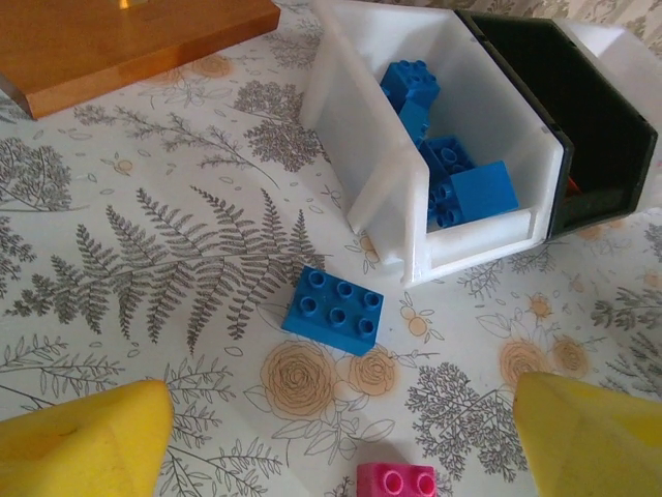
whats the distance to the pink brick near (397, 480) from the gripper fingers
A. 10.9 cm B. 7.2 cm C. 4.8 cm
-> A.
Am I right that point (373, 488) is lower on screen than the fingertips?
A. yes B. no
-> A.
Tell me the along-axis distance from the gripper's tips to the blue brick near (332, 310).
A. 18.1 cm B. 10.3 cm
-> B.
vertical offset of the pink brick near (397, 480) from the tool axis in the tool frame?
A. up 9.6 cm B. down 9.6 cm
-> B.
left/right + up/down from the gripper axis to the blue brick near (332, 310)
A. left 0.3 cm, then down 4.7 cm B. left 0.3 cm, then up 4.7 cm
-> A.
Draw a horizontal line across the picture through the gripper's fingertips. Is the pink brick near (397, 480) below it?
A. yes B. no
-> A.
